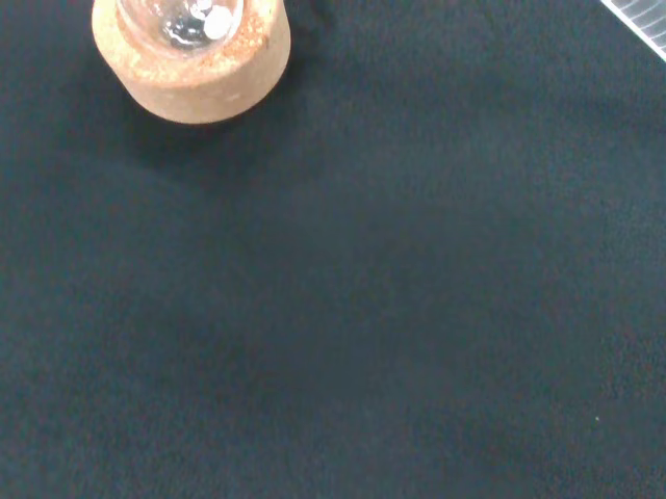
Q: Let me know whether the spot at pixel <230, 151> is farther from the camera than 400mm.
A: No.
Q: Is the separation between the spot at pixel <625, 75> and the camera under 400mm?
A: Yes.
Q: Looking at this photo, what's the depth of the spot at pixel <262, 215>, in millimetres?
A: 263mm.
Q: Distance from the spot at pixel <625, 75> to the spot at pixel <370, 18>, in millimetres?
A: 112mm.
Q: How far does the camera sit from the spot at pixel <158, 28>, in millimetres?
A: 251mm.
